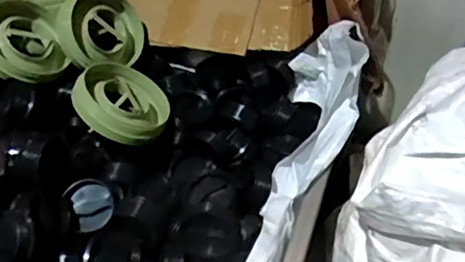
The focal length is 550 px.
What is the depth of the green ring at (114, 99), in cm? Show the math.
Opposite edges: (72, 104), (169, 104)
Physical size ~ 13.7 cm
Size in pixels = 169 - 72 = 97 px
Distance = focal length * physical size / size in pixels = 550 * 13.7 / 97 = 77.7 cm
